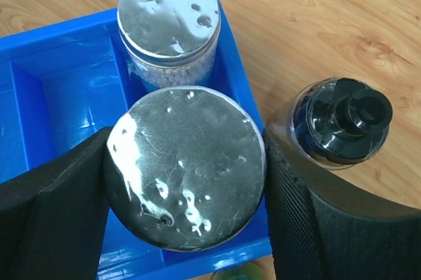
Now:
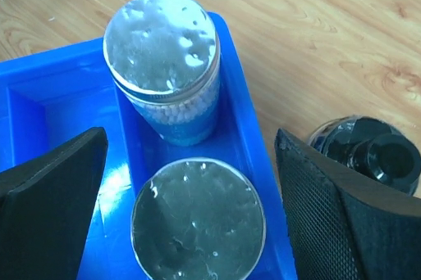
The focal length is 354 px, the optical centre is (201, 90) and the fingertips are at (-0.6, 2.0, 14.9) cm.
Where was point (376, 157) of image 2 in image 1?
[355, 108]
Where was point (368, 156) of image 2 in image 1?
[348, 108]
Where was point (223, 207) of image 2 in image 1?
[216, 142]
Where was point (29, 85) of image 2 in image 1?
[29, 59]
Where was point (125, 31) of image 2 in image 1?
[137, 2]
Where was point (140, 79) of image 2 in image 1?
[153, 44]
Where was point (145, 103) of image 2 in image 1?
[154, 67]
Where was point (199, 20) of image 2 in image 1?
out of view
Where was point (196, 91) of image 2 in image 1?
[199, 57]
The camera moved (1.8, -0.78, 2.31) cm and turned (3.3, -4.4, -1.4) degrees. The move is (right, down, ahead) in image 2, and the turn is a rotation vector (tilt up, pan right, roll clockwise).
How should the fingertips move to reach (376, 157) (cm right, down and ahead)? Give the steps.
In image 1: (355, 108)
Lens distortion: small
Without the rotation = (355, 108) rotated by (-3.3, 4.4, 1.4) degrees = (389, 134)
Shift in y = 134 - 157 = -23 px
Pixels from centre = 134 - 90 = 44 px
Depth = (focal length * move down - pixels from centre * move ahead) / shift = (354 * (-0.78) - 44 * 2.31) / (-23) = (-276.12 - 101.64) / (-23) = -377.76 / (-23) = 16.4 cm
Right of the camera = (x - centre x) * depth / focal length = (376 - 201) * 16.4 / 354 = 8.1 cm
Down from the camera = (y - centre y) * depth / focal length = (157 - 90) * 16.4 / 354 = 3.1 cm
From the fingertips = (right, down, depth) - fingertips = (8.1, 3.1, 16.4) - (-0.6, 2.0, 14.9) = (8.7, 1.1, 1.5) cm
Between the fingers? no
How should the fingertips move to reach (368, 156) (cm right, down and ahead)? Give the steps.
In image 1: (348, 108)
Lens distortion: small
Without the rotation = (348, 108) rotated by (-3.3, 4.4, 1.4) degrees = (381, 134)
Shift in y = 134 - 156 = -22 px
Pixels from centre = 134 - 90 = 44 px
Depth = (focal length * move down - pixels from centre * move ahead) / shift = (354 * (-0.78) - 44 * 2.31) / (-22) = (-276.12 - 101.64) / (-22) = -377.76 / (-22) = 17.2 cm
Right of the camera = (x - centre x) * depth / focal length = (368 - 201) * 17.2 / 354 = 8.1 cm
Down from the camera = (y - centre y) * depth / focal length = (156 - 90) * 17.2 / 354 = 3.2 cm
From the fingertips = (right, down, depth) - fingertips = (8.1, 3.2, 17.2) - (-0.6, 2.0, 14.9) = (8.7, 1.2, 2.3) cm
Between the fingers? no
